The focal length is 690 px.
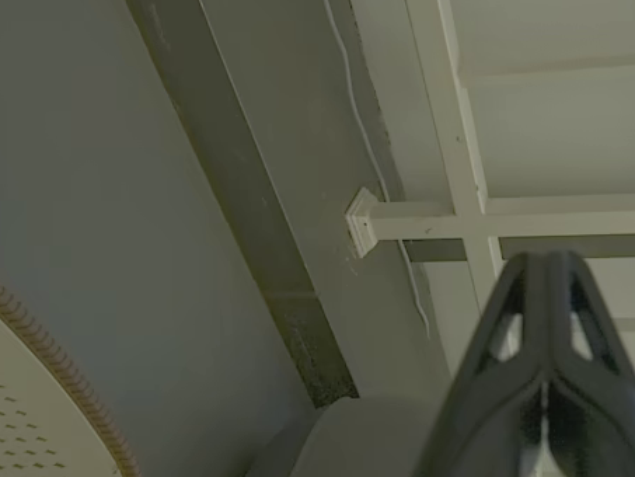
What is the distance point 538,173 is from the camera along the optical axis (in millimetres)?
1098

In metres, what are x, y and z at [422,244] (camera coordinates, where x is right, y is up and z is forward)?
(0.175, -0.010, 1.162)

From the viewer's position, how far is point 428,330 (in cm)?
122.5

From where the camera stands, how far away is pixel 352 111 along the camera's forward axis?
0.970 metres

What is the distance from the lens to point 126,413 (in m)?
0.698

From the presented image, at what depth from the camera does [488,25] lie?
0.982 meters

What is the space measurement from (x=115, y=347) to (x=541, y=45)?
0.688 meters

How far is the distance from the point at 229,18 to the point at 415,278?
23.49 inches

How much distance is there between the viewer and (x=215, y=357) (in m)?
0.810

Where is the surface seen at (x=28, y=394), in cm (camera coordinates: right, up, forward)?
(-16.6, -9.3, 46.6)

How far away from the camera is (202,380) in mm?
793

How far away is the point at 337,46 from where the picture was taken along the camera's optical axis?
3.068 feet

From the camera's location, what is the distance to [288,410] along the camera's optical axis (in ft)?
3.086

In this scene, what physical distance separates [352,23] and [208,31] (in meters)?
0.343

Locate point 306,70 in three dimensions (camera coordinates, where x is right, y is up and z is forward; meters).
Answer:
(-0.011, 0.202, 0.858)

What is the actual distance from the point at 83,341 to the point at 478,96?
669 mm
